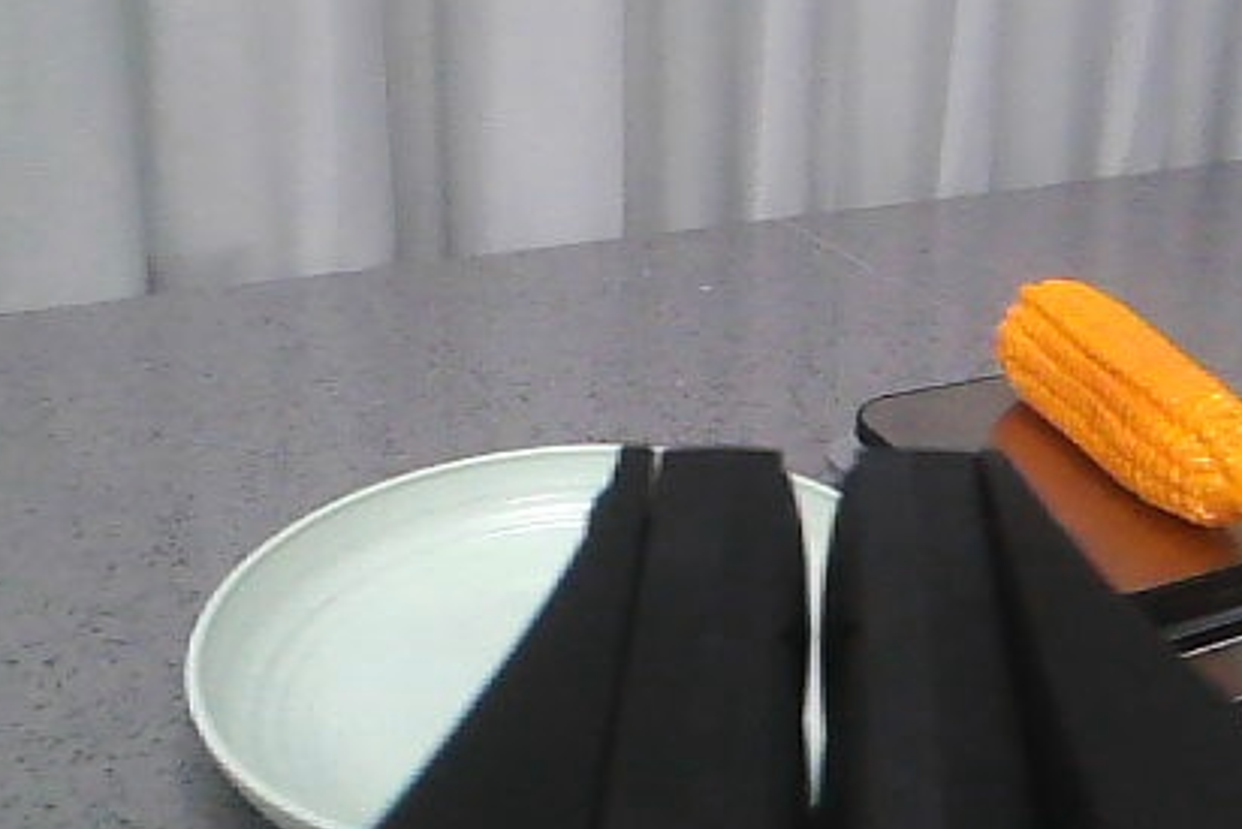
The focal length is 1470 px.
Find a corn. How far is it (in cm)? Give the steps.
Pixel: (1137, 405)
Endpoints: (1096, 460), (1181, 355)
Size in the image = √((1181 - 1096)² + (460 - 355)²) = 135 px
Real size ≈ 4.2 cm
Depth = focal length · real size / size in the image = 1470 · 4.2 / 135 = 45.7 cm
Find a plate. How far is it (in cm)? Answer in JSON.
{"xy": [342, 652], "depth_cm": 41.5}
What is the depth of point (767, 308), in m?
0.72
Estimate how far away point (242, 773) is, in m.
0.33
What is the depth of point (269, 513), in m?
0.50
